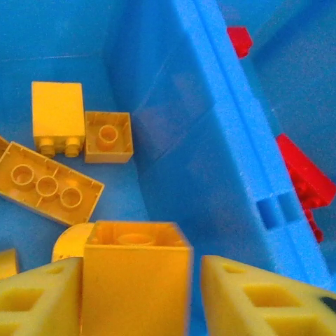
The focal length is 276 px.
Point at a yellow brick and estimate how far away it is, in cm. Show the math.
Location: (135, 281)
Endpoints: (82, 278), (191, 278)
Span in pixels = 191 - 82 = 109 px
Physical span ~ 3.1 cm
Depth = focal length * physical span / span in pixels = 276 * 3.1 / 109 = 7.8 cm
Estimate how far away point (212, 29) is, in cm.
12.1
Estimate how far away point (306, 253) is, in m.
0.10
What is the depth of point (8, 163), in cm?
16.4
